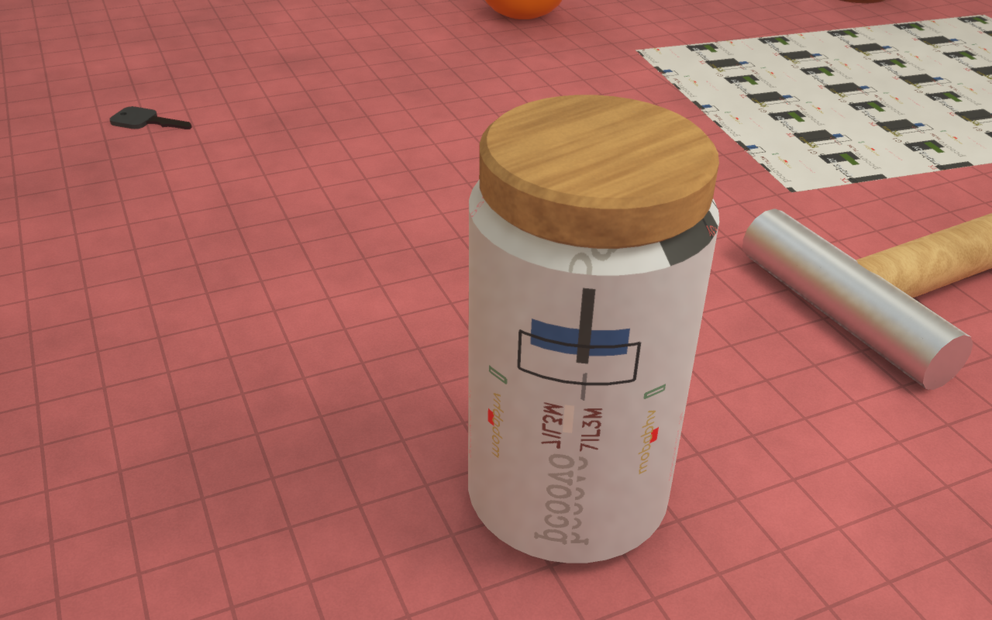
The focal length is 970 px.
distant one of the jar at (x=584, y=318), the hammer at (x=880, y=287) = The hammer
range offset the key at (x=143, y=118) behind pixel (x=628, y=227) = 0.335 m
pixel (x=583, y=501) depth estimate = 0.299 m
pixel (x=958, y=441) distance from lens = 0.375 m
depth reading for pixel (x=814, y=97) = 0.630 m
